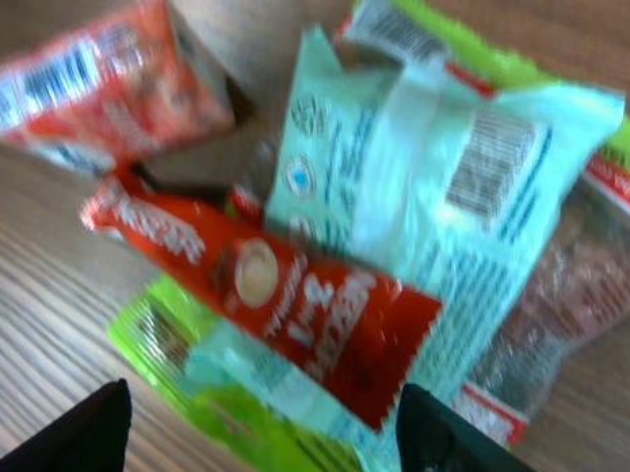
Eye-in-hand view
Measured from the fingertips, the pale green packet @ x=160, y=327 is 8.4 cm away.
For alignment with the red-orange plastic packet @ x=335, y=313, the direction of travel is right.
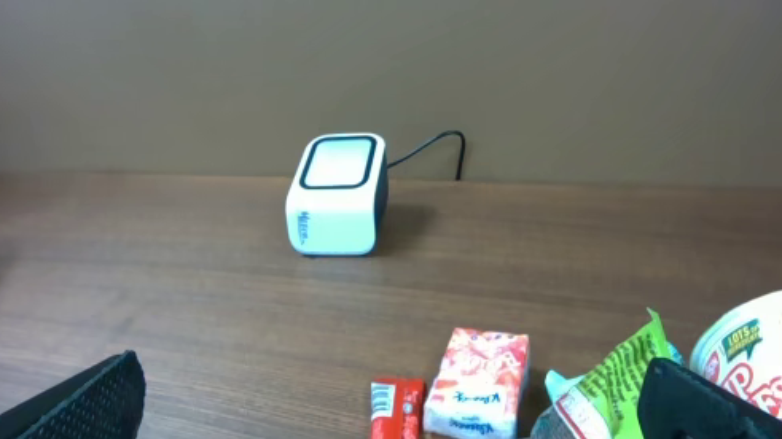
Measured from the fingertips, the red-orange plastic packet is 25.0 cm away.
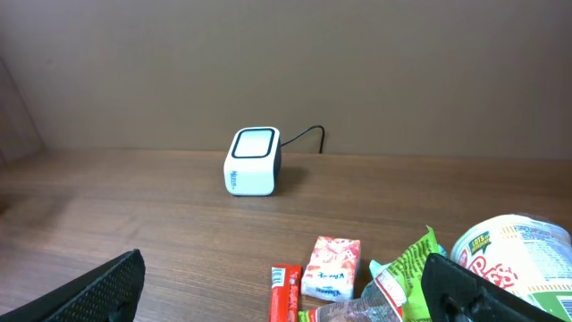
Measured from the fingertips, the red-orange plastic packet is 24.9 cm away.
